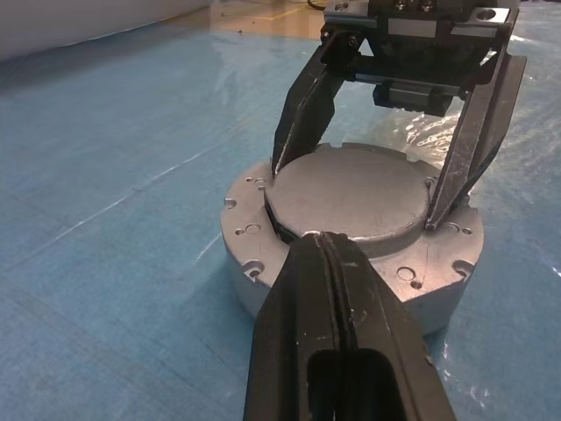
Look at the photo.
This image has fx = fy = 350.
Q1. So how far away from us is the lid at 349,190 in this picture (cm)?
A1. Approximately 13.4 cm

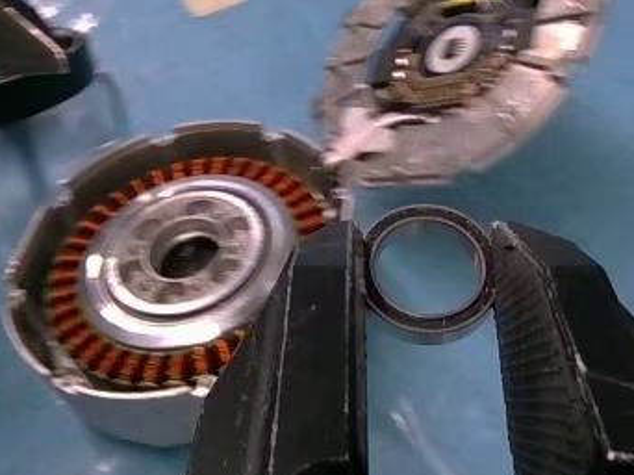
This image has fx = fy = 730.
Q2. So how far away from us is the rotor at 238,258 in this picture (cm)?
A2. Approximately 19.5 cm

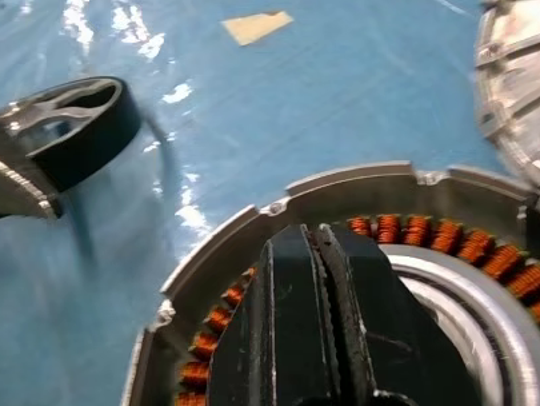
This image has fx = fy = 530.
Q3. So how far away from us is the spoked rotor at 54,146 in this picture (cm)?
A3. Approximately 16.3 cm

